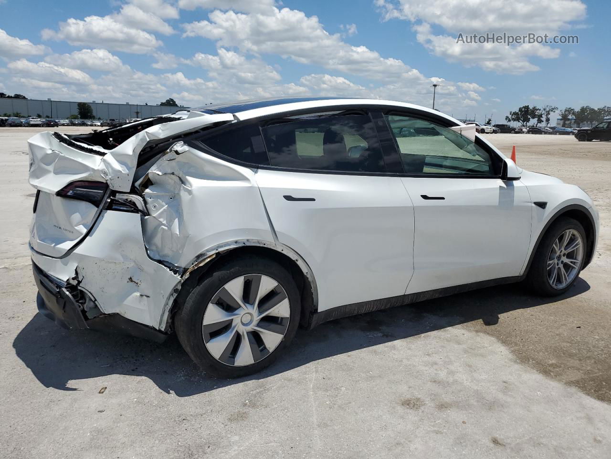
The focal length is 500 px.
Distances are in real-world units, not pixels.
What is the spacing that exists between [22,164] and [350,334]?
48.2ft

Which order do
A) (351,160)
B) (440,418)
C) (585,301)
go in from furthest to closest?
(585,301) > (351,160) > (440,418)

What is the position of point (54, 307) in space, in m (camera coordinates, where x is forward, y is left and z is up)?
(3.10, 1.55, -0.48)

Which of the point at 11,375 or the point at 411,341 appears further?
the point at 411,341

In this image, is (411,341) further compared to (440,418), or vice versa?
(411,341)

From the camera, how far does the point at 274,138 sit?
10.6 feet

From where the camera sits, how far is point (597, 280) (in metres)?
5.20

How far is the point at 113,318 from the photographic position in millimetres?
3020

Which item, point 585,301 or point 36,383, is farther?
point 585,301

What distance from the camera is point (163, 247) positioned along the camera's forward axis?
2.90 meters

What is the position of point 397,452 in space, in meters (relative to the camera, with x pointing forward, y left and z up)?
(2.52, -0.46, -1.12)

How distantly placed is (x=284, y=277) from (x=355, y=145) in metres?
1.06

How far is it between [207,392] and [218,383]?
0.12 m

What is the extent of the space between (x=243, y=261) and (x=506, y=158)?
2420 mm

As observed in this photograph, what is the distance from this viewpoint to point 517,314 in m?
4.32

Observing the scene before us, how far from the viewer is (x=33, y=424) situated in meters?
2.69

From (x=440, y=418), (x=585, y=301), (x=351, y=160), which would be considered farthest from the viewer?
(x=585, y=301)

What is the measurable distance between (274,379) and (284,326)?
338 millimetres

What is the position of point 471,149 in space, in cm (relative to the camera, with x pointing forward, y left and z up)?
(404, -134, 65)

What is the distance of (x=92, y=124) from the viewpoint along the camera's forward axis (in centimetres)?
7950

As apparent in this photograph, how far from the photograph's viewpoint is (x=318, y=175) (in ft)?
10.8

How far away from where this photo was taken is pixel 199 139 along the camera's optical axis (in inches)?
119

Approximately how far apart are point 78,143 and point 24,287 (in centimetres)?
207
